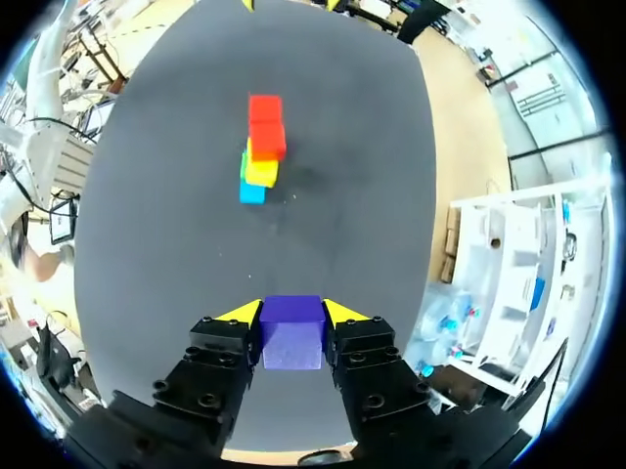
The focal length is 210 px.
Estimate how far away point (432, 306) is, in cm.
85.1
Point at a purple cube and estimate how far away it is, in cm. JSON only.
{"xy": [298, 329], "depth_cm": 7.5}
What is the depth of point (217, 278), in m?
0.27
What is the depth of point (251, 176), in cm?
20.0
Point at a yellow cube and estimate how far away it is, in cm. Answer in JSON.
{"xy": [261, 173], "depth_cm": 19.7}
